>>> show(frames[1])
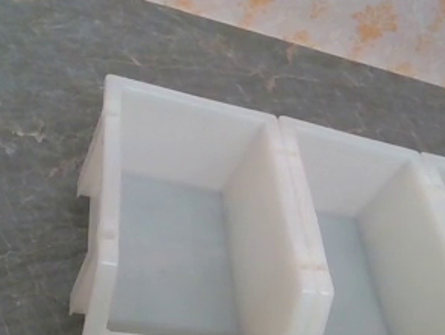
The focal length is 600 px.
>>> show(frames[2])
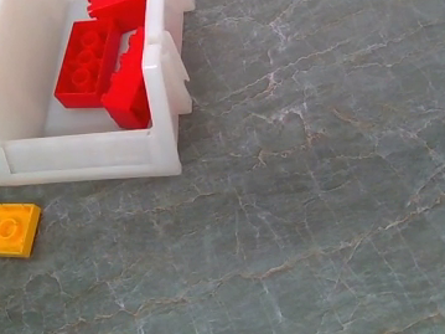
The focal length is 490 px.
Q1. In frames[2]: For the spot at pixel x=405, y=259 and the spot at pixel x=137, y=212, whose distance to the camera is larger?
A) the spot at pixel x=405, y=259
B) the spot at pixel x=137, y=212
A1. B

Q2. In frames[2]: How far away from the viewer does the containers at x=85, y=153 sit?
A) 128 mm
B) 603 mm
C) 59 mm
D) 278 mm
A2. D

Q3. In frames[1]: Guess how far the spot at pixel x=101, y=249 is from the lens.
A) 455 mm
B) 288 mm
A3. B

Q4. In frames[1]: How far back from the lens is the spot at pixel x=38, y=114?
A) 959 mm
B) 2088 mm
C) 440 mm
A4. C

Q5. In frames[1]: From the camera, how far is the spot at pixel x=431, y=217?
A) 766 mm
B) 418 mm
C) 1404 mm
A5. B

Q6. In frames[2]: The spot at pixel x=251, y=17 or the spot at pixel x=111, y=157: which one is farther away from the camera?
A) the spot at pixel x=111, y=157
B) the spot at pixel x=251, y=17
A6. B

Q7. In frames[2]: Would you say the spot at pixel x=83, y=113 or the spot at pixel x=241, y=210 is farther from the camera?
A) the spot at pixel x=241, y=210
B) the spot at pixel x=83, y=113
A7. B

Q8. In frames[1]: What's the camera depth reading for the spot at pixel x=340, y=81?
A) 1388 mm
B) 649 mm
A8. B

